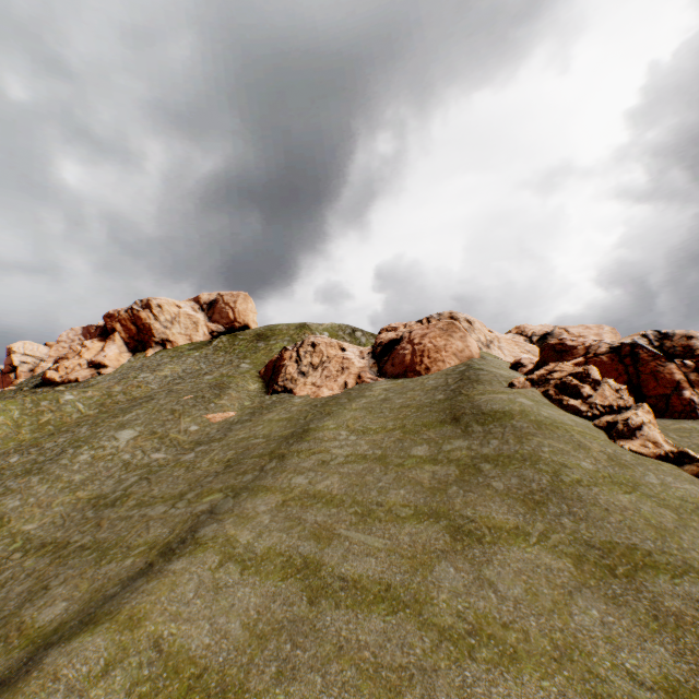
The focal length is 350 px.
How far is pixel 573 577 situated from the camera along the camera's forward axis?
8523mm

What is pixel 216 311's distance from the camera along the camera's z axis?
2682 inches

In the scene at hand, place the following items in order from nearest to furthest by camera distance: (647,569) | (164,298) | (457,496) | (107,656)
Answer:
(107,656)
(647,569)
(457,496)
(164,298)

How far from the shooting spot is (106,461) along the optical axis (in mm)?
23250

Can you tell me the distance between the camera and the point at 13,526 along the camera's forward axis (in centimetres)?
1709

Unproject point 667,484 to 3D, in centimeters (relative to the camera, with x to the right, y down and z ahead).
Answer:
(1063, 450, 1167)

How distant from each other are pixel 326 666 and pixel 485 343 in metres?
52.1

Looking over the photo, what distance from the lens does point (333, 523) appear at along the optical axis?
11.5 meters

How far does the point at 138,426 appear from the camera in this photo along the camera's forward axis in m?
28.1

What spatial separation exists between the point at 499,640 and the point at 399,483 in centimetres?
621

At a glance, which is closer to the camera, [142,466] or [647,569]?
[647,569]

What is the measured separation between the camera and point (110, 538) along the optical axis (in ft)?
46.1

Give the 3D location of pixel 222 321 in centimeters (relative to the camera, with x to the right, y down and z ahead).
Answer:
(-2448, -536, 6725)

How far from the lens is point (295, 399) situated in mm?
31344

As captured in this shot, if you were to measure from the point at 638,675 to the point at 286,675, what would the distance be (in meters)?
6.59

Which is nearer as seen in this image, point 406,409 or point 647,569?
point 647,569

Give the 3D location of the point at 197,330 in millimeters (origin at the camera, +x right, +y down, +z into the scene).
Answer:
(-27900, -3500, 64000)

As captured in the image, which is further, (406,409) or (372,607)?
(406,409)

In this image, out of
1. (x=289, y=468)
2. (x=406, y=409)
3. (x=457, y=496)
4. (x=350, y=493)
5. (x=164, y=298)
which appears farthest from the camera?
(x=164, y=298)

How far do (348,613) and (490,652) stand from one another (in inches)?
120

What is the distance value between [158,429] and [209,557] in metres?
20.6

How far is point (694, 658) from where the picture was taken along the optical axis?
261 inches

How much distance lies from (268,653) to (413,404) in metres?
15.6
